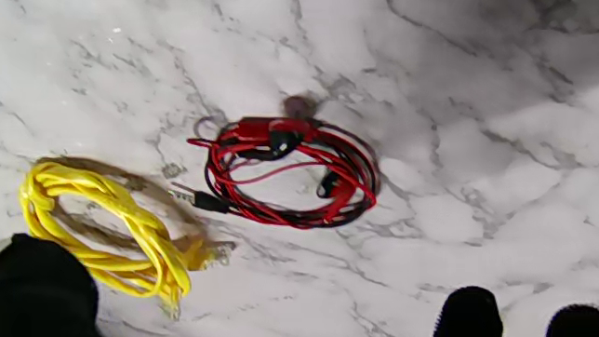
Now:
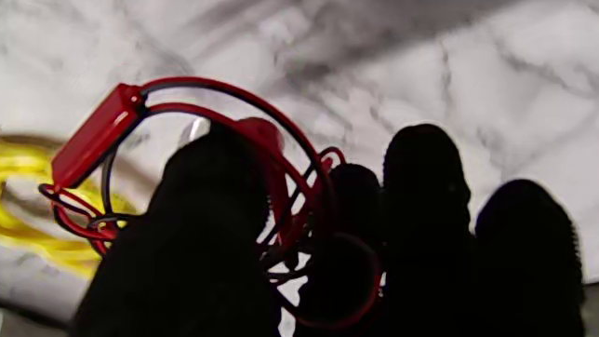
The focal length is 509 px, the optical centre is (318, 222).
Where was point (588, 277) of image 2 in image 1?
hidden
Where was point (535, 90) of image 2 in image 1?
[509, 158]
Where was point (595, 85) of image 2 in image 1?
[559, 159]
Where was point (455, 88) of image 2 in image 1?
[442, 152]
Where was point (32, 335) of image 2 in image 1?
out of view
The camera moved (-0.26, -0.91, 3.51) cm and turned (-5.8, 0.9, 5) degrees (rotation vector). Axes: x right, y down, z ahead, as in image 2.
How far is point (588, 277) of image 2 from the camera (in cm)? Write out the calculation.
In image 1: hidden, so can't triangulate
Estimated depth: about 35.3 cm
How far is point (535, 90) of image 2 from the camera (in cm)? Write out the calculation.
In image 1: (509, 158)
Lens distortion: small
Without the rotation = (509, 158) rotated by (5.8, -0.9, -5) degrees = (495, 89)
Disparity in x = 495 - 535 = -40 px
Pixels from centre = 495 - 318 = 177 px
Depth = (focal length * move right - pixels from centre * move ahead) / disparity = (509 * (-0.26) - 177 * 3.51) / (-40) = (-132.34 - 621.27) / (-40) = -753.61 / (-40) = 18.8 cm
